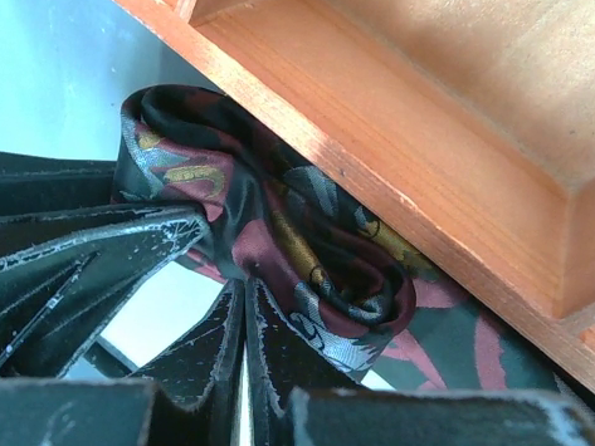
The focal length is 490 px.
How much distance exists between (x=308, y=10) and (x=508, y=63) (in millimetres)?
45

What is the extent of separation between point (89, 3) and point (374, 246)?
0.397 ft

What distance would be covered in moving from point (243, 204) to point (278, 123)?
0.169ft

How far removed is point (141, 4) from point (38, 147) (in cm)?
15.3

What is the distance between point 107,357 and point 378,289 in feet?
0.784

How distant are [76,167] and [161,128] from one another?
3.1 centimetres

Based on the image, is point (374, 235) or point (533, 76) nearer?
point (533, 76)

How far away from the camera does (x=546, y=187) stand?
111 millimetres

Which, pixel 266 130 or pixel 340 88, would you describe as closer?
pixel 340 88

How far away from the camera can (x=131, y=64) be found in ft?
0.531

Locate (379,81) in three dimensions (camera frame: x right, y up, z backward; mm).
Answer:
(17, 30, -105)

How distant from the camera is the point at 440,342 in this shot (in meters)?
0.147

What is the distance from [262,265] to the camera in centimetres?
13.4

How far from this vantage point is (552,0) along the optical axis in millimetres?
99

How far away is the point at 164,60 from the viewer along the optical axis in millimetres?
155

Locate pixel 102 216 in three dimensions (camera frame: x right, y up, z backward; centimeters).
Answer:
(-5.4, 0.2, -13.3)

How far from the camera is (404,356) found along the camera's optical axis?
0.158 m

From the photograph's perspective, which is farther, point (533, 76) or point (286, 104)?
point (533, 76)

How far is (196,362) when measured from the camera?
84 millimetres

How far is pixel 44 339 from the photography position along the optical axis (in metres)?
0.143

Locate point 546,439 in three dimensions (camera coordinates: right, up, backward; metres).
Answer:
(0.016, -0.014, -0.033)

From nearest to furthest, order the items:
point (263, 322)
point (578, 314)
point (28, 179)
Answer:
point (578, 314), point (263, 322), point (28, 179)

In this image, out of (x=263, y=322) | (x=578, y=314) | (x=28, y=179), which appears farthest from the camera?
(x=28, y=179)
